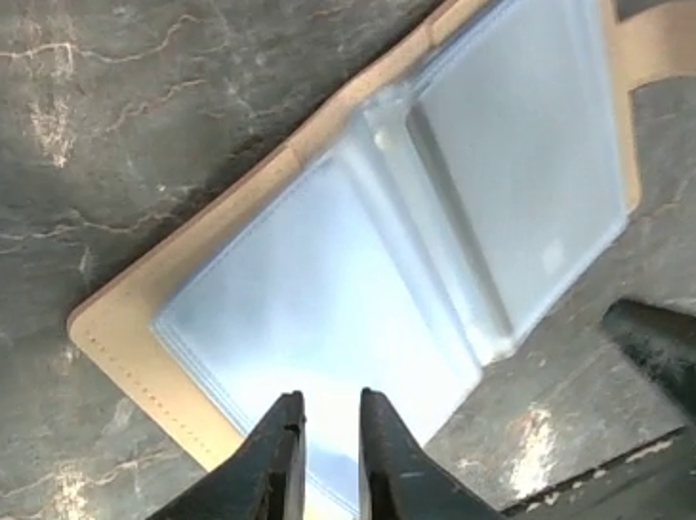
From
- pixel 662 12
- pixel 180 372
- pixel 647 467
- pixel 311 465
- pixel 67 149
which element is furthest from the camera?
pixel 647 467

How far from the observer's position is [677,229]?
0.279m

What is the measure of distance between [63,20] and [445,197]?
97 millimetres

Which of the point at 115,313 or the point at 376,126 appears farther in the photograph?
the point at 376,126

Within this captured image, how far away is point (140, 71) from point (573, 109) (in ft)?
0.398

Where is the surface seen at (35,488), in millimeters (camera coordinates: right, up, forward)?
(-66, -48, 153)

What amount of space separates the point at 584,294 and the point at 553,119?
0.252 feet

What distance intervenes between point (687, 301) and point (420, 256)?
0.168 metres

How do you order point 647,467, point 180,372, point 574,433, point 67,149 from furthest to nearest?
1. point 647,467
2. point 574,433
3. point 180,372
4. point 67,149

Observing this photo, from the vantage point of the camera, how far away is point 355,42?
0.164 m

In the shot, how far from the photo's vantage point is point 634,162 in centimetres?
23.9

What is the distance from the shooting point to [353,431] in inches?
7.71

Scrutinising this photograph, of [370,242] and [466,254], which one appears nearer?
[370,242]

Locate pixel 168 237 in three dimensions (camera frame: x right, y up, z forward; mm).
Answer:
(-36, 5, 152)

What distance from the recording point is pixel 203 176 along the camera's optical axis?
153 mm

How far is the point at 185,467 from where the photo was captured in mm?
176

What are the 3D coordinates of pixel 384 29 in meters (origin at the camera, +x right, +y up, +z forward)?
(0.008, 0.050, 0.168)

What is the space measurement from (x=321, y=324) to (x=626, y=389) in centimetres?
17.7

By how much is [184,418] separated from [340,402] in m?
0.041

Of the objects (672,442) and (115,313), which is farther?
(672,442)

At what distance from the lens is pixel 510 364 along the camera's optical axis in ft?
0.795

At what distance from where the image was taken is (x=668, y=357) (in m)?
0.151

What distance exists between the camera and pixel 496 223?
0.666 ft
